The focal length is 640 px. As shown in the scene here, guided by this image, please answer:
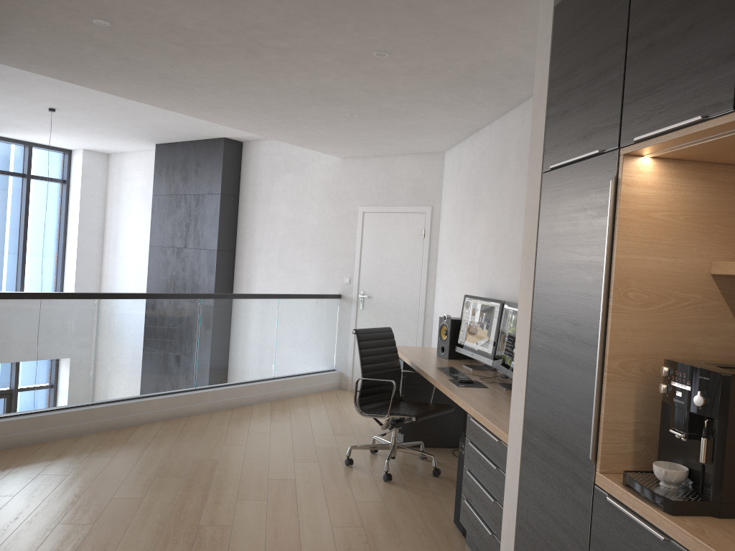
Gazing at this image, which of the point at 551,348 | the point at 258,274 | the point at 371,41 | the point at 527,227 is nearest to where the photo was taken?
the point at 551,348

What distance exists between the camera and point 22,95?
669 centimetres

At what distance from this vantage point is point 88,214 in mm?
10294

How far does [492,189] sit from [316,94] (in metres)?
1.57

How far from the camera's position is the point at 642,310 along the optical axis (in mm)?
2052

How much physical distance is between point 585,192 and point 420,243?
15.0 ft

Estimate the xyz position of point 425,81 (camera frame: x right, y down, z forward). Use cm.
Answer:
(38, -128, 419)

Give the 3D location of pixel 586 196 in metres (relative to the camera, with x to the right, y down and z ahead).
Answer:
(0.77, -0.28, 2.25)

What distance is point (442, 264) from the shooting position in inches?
255

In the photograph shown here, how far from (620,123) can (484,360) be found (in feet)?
8.90

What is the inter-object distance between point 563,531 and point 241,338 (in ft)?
14.7

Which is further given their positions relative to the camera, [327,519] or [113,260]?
[113,260]

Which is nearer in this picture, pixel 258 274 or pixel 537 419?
pixel 537 419

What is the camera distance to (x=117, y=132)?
8476 mm

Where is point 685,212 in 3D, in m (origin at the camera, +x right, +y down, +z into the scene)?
(1.03, -0.20, 2.07)

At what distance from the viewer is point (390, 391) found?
16.0ft

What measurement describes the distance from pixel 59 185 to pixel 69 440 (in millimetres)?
6807

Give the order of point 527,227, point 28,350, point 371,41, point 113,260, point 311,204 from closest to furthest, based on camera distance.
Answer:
point 527,227 → point 371,41 → point 28,350 → point 311,204 → point 113,260

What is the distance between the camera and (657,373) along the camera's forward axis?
2066mm

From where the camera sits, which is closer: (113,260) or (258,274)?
(258,274)

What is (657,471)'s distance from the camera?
72.2 inches

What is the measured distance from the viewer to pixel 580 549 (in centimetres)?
213

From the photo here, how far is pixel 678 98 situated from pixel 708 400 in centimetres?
84
